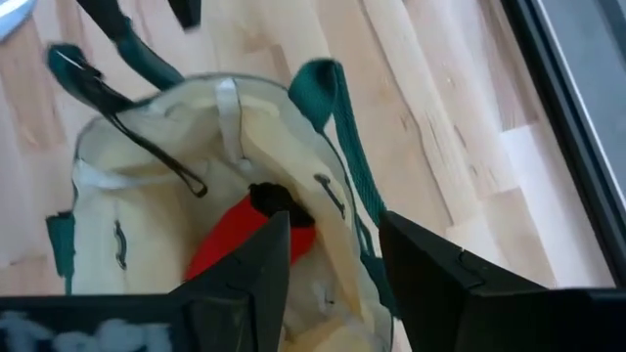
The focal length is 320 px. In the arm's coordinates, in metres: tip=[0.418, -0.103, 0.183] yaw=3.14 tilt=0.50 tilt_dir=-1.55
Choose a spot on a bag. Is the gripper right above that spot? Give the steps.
Bag: at (127, 243)
Spot straight below the gripper: (329, 223)
Offset right in the picture ≈ -0.119 m
Offset up in the picture ≈ -0.011 m
Picture right, in the arm's axes = (cos(yaw), sin(yaw)) = (cos(3.14), sin(3.14)) = (-1.000, 0.002)
Picture up, in the arm's axes = (-sin(yaw), cos(yaw)) = (-0.002, -1.000)
Move = offset right × picture right + offset up × picture up = -0.119 × (-1.000, 0.002) + (-0.011) × (-0.002, -1.000) = (0.119, 0.011) m
Goal = tip + move = (0.418, -0.103) + (0.119, 0.011) = (0.537, -0.092) m
Distance to move = √(0.119² + 0.011²) = 0.120 m
Lined up (within 0.02 m)? 0.120 ≥ 0.02, so no
